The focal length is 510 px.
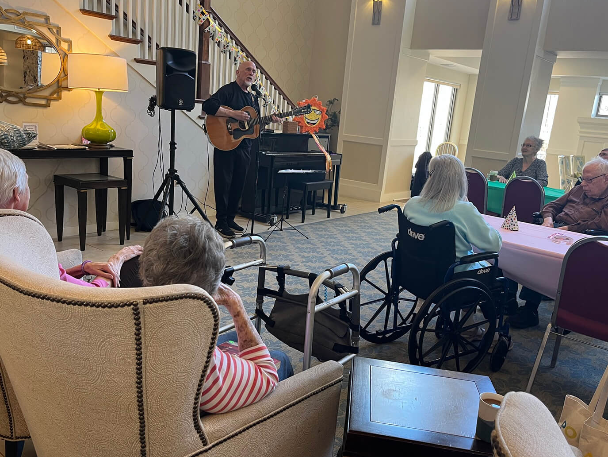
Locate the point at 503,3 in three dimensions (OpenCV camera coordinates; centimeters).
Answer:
(252, -283, 642)

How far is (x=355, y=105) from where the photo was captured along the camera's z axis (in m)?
7.68

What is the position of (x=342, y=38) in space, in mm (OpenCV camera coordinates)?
(602, -2976, 7971)

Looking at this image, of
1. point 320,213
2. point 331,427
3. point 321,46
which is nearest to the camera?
point 331,427

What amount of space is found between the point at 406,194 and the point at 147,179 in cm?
445

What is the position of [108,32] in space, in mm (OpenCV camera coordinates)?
(-1703, -1708, 4428)

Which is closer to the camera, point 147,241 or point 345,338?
point 147,241

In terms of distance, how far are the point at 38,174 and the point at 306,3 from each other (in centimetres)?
540

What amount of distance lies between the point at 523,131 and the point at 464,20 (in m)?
1.70

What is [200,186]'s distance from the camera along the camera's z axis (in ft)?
18.3

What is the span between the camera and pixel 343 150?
7927 mm

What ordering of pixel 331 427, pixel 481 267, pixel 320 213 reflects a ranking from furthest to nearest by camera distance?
1. pixel 320 213
2. pixel 481 267
3. pixel 331 427

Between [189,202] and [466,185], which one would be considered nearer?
[466,185]

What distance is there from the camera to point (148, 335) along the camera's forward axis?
82 centimetres

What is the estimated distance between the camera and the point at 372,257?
4.66 metres

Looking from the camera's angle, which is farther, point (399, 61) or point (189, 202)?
point (399, 61)

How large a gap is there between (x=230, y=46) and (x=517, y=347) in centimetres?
400

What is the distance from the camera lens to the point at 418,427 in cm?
136

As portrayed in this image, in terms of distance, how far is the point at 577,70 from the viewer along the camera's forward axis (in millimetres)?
7882

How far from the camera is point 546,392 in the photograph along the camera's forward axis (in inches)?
100

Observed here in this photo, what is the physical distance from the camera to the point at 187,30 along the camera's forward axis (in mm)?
5092

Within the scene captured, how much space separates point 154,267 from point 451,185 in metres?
1.85

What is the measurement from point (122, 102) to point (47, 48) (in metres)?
0.75
